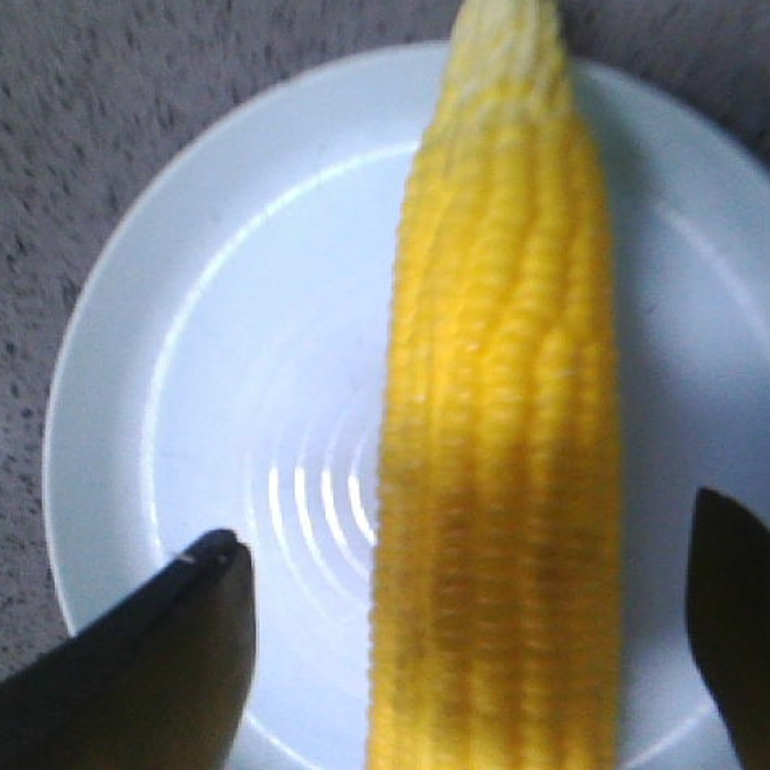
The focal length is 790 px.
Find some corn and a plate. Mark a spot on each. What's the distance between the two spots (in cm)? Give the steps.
Corn: pixel (495, 601), depth: about 13.2 cm
Plate: pixel (216, 398), depth: about 19.5 cm
Gap in the image plane: about 7.3 cm
Depth gap = 19.5 - 13.2 = 6.3 cm
Distance = sqrt(gap in the image plane^2 + depth gap^2) = sqrt(7.3^2 + 6.3^2) = 9.6 cm
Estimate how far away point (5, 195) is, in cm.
21.0
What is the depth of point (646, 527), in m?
0.180
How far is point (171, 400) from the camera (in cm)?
19.7
